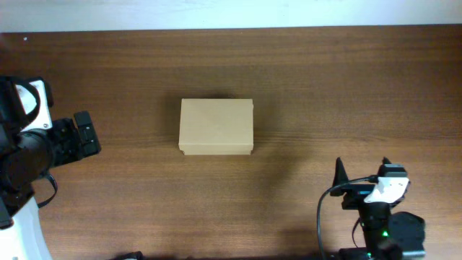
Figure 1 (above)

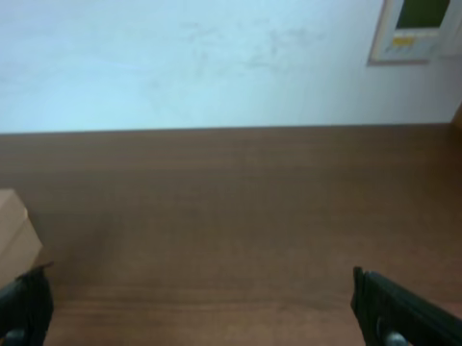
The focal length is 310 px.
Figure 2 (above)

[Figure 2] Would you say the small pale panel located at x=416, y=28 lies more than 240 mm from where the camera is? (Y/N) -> Y
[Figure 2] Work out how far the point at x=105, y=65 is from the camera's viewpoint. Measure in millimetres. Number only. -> 578
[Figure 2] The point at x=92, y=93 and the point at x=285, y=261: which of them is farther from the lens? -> point at x=92, y=93
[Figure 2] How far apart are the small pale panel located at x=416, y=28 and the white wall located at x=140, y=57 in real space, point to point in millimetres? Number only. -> 502
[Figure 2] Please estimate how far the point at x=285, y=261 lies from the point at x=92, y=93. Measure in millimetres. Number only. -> 488
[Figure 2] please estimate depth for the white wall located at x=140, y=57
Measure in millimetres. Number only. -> 577
